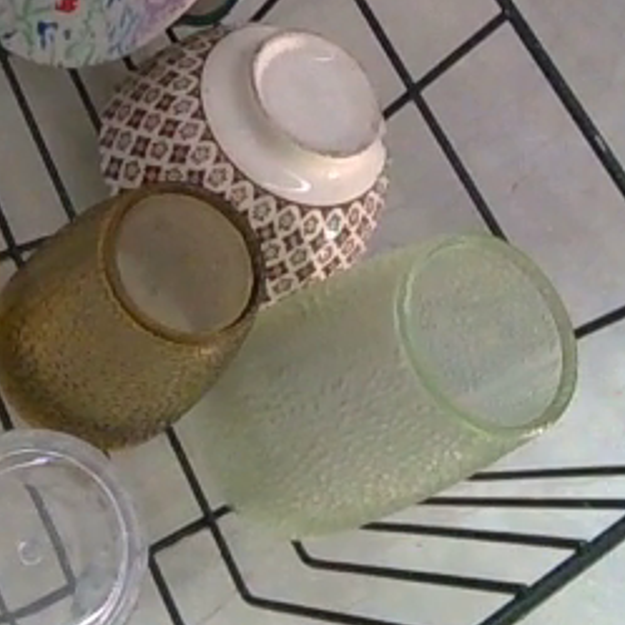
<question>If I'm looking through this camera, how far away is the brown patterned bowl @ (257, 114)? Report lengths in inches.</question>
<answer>13.1 inches</answer>
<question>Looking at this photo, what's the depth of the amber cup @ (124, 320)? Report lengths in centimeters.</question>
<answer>26.0 centimeters</answer>
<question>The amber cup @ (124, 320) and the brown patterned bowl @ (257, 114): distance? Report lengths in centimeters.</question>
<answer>10.1 centimeters</answer>
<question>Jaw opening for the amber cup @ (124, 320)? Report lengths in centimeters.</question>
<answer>6.3 centimeters</answer>
